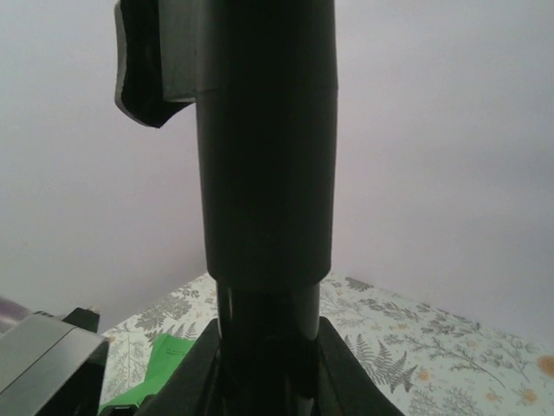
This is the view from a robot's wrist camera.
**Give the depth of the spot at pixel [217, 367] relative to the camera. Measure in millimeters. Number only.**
73

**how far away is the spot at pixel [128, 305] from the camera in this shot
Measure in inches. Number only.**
29.5

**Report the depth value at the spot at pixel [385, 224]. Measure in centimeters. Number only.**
62.0

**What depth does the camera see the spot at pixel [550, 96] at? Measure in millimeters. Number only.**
405

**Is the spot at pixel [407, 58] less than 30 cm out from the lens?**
no

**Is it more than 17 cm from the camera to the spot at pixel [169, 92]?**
no

